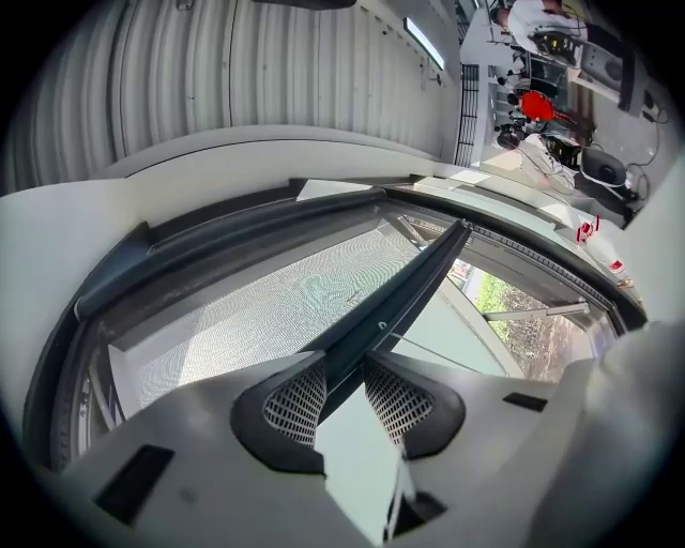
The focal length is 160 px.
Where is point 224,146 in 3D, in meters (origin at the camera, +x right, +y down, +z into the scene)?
(-0.669, -0.694, 0.625)

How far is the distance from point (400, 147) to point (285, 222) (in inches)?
85.60

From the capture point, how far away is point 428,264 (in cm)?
18.5

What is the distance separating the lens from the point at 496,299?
1.272ft

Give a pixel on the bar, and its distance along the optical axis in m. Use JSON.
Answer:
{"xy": [417, 290], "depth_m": 0.155}

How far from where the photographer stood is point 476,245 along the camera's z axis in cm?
36.8

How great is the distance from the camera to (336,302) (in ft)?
1.19

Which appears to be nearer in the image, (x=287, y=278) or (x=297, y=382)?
(x=297, y=382)

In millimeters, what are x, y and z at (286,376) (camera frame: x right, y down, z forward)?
(-30, 53, 71)

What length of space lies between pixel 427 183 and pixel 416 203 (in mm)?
1851

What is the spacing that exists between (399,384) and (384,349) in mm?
49

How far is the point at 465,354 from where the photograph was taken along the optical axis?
36.3 centimetres

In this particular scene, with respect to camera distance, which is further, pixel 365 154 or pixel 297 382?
pixel 365 154

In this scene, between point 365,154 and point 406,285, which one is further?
point 365,154

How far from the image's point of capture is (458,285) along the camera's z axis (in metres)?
0.45

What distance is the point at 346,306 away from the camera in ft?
1.19

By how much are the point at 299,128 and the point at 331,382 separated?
140.3 cm

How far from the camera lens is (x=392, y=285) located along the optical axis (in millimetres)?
152

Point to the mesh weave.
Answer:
(269, 311)
